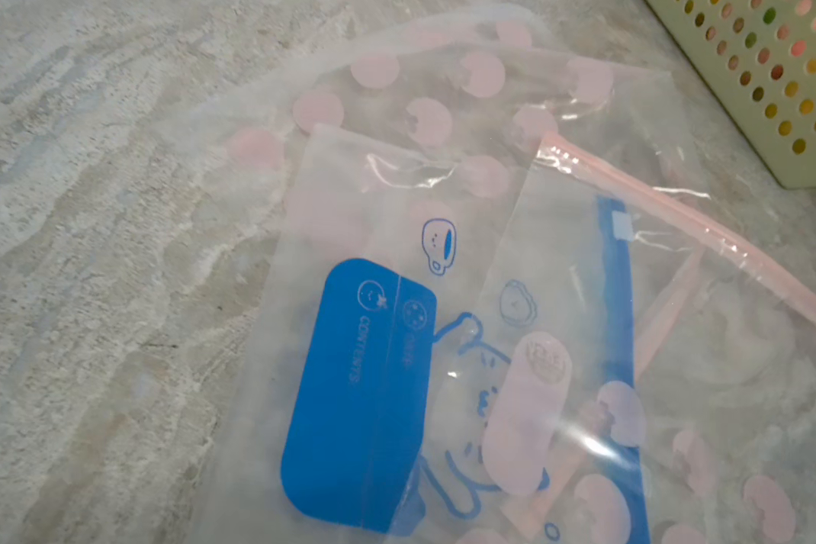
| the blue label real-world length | 3.6 inches. |
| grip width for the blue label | 1.8 inches. |
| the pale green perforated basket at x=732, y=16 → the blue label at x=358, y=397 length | 14.4 inches. |
